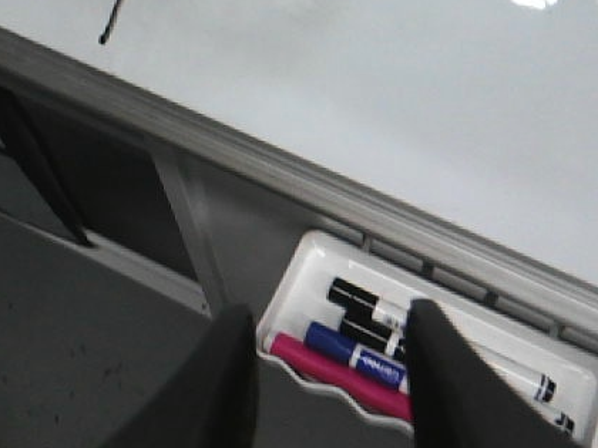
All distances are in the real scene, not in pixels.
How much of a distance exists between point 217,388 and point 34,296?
1.192m

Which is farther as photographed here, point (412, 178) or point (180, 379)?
point (412, 178)

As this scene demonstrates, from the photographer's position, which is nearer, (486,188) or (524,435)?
(524,435)

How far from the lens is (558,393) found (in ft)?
1.352

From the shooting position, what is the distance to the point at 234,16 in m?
0.291

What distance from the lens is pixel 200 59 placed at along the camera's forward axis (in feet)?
0.998

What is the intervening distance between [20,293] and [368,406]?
921 mm

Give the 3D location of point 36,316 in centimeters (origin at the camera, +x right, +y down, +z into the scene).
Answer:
(-42.6, 14.8, 118.1)

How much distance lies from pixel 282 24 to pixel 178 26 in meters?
0.050

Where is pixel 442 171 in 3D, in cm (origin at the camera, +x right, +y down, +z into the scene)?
(5.8, -2.1, 28.0)

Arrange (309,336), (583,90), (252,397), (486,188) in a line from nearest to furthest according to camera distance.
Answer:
(252,397)
(583,90)
(486,188)
(309,336)

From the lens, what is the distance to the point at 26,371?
1141 millimetres

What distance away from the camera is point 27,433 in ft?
3.602

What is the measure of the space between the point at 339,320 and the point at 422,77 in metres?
0.213

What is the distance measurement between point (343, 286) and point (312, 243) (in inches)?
1.31

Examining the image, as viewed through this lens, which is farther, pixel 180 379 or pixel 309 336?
pixel 309 336

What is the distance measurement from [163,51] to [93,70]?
1.55 inches

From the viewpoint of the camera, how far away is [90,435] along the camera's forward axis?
1092 mm

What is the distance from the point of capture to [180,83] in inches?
12.31

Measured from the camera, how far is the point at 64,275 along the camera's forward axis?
120.8cm

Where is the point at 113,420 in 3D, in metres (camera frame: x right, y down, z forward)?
(-0.278, 0.293, 1.102)

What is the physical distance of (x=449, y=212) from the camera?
28.5 centimetres

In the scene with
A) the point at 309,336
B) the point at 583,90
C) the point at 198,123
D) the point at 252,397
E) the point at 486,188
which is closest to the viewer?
the point at 252,397
